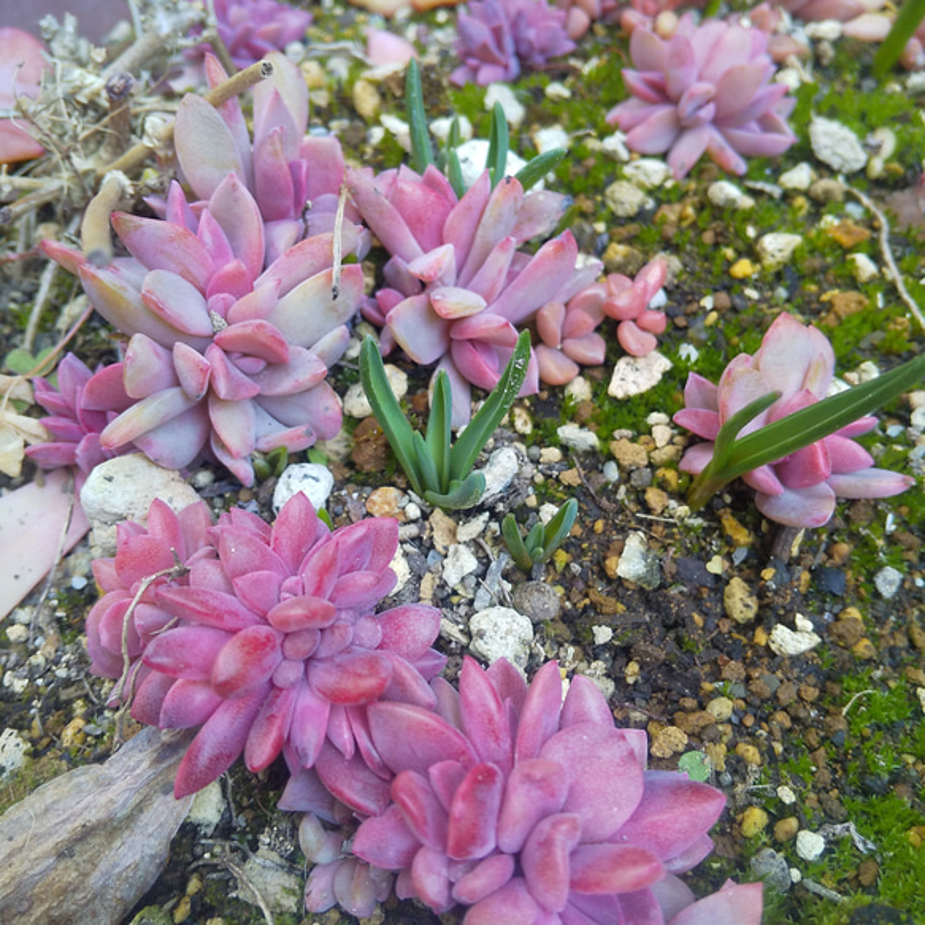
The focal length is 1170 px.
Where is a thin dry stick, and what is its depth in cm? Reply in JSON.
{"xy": [210, 97], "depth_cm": 25.7}
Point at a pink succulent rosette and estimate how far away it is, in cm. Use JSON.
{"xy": [284, 646], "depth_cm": 21.4}
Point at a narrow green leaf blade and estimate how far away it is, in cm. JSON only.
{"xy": [387, 411], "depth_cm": 24.1}
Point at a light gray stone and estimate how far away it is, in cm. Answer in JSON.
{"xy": [129, 495], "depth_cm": 24.7}
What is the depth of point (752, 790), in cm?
23.3
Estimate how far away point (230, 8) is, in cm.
31.8
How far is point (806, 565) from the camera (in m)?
0.260
